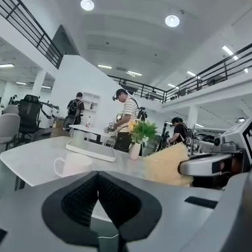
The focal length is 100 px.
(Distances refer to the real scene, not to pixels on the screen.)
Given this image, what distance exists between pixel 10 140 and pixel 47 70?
325.9cm

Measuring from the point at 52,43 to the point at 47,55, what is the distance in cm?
62.0

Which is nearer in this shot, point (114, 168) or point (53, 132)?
point (114, 168)

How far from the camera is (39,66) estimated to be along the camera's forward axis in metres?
2.074

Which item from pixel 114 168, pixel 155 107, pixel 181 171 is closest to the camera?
pixel 181 171

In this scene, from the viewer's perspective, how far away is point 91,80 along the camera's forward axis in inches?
134.26

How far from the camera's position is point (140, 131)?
67.7 cm

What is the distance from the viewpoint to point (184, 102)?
156.88 inches

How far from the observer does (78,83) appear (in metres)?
3.285

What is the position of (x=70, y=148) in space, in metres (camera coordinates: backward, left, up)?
(-0.488, 0.304, -0.132)

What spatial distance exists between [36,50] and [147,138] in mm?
3762

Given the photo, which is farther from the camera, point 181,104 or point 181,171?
point 181,104

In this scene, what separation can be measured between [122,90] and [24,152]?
5.338 feet

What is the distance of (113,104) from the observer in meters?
3.672

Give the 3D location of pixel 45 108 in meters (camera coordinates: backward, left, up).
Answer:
(-2.202, 2.299, 0.517)

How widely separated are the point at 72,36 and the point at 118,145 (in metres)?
5.204

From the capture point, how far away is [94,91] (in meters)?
3.442

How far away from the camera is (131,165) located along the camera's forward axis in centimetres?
58.7

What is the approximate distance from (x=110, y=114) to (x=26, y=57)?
3.393 meters

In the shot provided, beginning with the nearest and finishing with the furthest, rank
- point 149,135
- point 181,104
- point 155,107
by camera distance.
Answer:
point 149,135 → point 181,104 → point 155,107

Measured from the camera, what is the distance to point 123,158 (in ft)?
2.184

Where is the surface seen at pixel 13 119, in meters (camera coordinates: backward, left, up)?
(-0.582, 1.137, 0.067)
